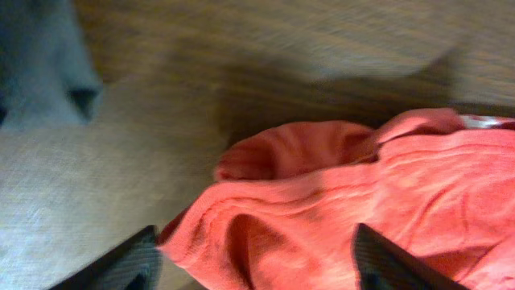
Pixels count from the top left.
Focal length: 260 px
* **measured fingertip distance to the wrinkled orange cloth located at x=414, y=177:** 91mm
